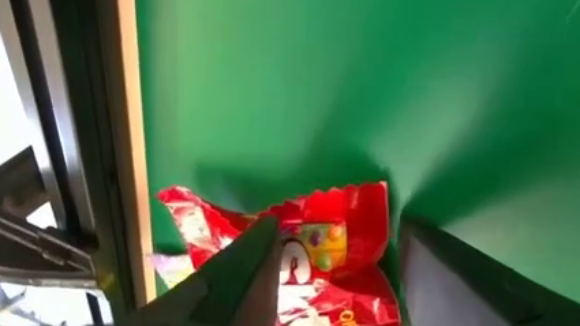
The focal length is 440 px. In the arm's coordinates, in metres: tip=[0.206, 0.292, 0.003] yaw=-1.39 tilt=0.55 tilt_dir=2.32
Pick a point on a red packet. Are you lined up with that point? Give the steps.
Red packet: pixel (335, 307)
Where the gripper would land: (345, 238)
Error right in the image ≈ 0.003 m
Error up in the image ≈ -0.009 m
Image right, in the arm's axes = (cos(yaw), sin(yaw)) = (cos(-1.39), sin(-1.39)) = (0.180, -0.984)
Image up, in the arm's axes = (-sin(yaw), cos(yaw)) = (0.984, 0.180)
Move = error right · image right + error up · image up = 0.003 · (0.180, -0.984) + (-0.009) · (0.984, 0.180) = (-0.008, -0.005) m
Target = tip + move = (0.206, 0.292) + (-0.008, -0.005) = (0.198, 0.287) m
Distance to move = √((-0.008)² + (-0.005)²) = 0.009 m
Lined up (within 0.02 m)? 0.009 < 0.02, so yes
